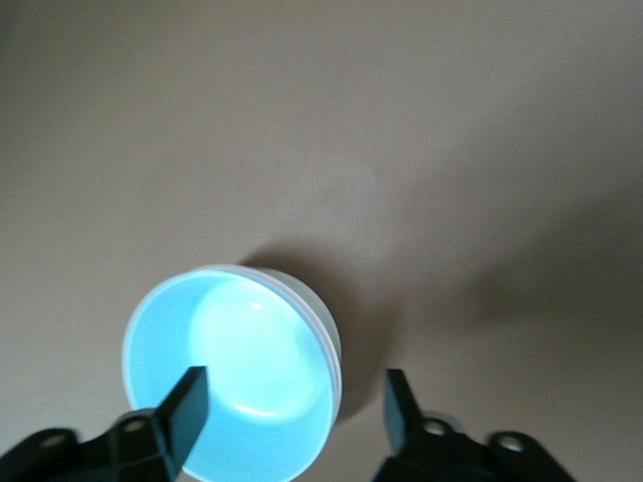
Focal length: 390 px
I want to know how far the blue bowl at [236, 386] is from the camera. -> Approximately 9.6in.
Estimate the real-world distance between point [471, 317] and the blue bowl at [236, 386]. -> Approximately 5.8in.
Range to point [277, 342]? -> Approximately 9.2in.
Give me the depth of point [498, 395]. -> Approximately 8.6in.
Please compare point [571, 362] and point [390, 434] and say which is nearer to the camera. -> Point [390, 434].
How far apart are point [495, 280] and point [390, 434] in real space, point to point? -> Approximately 4.6in.
